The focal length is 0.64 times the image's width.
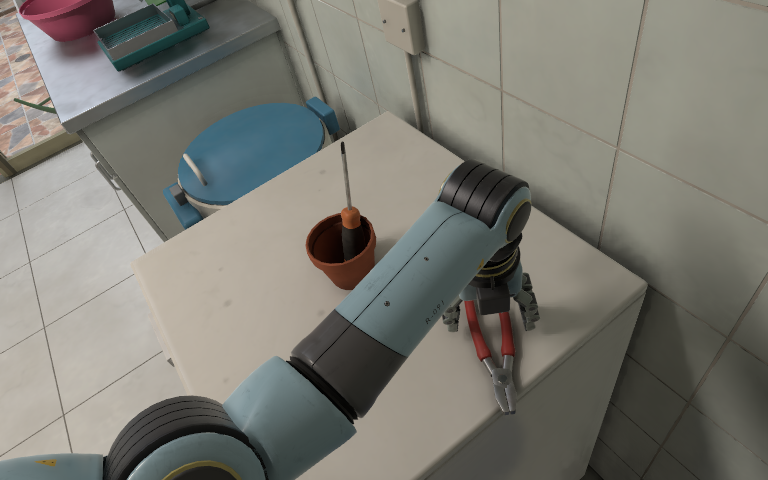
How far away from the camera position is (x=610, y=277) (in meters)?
0.67

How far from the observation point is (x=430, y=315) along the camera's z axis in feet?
1.27

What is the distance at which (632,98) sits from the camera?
1.823 feet

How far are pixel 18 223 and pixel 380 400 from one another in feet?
8.63

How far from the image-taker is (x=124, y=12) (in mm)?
1621

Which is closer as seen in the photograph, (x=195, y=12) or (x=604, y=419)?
(x=604, y=419)

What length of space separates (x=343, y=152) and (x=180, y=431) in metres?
0.43

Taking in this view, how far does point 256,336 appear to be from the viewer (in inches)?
28.40

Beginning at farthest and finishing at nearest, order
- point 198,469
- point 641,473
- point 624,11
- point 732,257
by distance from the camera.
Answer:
point 641,473 → point 732,257 → point 624,11 → point 198,469

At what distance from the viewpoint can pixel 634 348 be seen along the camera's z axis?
826 millimetres

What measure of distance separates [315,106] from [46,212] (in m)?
1.97

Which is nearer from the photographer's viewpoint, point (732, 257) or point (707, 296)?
point (732, 257)

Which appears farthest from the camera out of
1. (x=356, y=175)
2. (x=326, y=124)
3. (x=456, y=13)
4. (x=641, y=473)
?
(x=326, y=124)

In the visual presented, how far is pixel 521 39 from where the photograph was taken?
2.122 feet

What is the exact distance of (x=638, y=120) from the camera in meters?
0.57

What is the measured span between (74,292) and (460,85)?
1.97 metres

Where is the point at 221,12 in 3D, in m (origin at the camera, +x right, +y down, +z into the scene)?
(-0.474, -0.664, 1.461)

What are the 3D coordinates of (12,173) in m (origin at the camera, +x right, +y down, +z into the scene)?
(-2.078, -0.372, 2.802)

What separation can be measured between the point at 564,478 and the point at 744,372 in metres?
0.60

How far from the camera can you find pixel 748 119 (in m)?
0.46

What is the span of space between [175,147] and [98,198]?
1.38 meters

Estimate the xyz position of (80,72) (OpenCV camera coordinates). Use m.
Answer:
(-0.835, -0.461, 1.378)

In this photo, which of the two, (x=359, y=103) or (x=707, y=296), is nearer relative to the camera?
(x=707, y=296)
